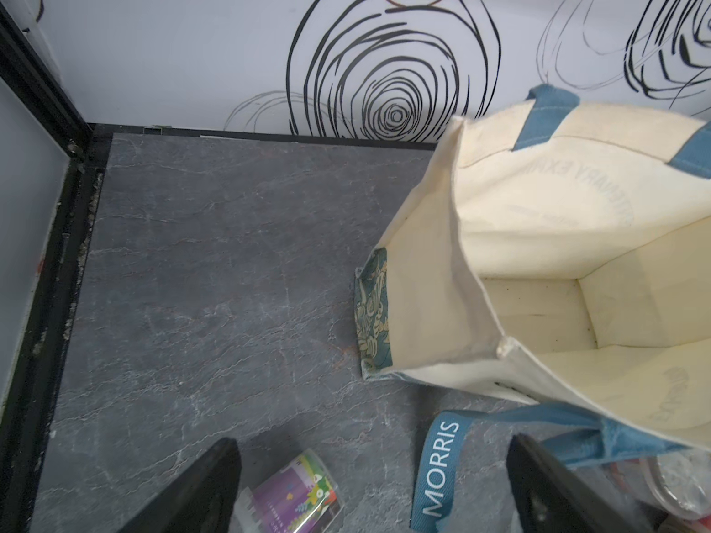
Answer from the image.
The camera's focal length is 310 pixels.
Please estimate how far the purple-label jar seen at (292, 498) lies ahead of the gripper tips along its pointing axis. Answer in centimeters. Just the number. 7.4
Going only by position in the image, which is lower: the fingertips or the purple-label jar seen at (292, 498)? the purple-label jar seen at (292, 498)
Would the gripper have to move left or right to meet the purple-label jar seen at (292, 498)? left
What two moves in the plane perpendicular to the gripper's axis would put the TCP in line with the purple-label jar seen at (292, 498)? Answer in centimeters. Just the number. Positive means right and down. (-6.1, 15.8)
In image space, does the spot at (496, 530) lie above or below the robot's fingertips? below
